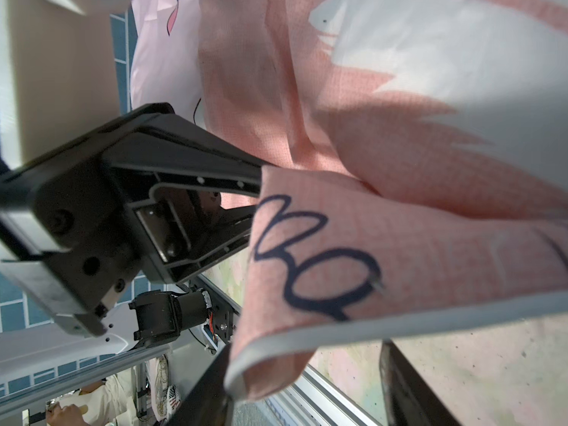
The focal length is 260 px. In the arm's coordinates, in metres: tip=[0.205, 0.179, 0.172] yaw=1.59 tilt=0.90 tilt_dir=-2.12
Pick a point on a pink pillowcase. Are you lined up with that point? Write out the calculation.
Pink pillowcase: pixel (154, 47)
Going straight down, the gripper lands at: (300, 348)
Gap right in the picture ≈ -0.350 m
Gap up in the picture ≈ 0.252 m
Picture right, in the arm's axes = (cos(yaw), sin(yaw)) = (cos(1.59), sin(1.59)) = (-0.019, 1.000)
Picture up, in the arm's axes = (-sin(yaw), cos(yaw)) = (-1.000, -0.019)
Move = gap right · picture right + gap up · picture up = -0.350 · (-0.019, 1.000) + 0.252 · (-1.000, -0.019) = (-0.245, -0.355) m
New position = tip + move = (0.205, 0.179) + (-0.245, -0.355) = (-0.040, -0.176) m
Distance to move = √((-0.245)² + (-0.355)²) = 0.431 m
Lined up (within 0.02 m)? 0.431 ≥ 0.02, so no
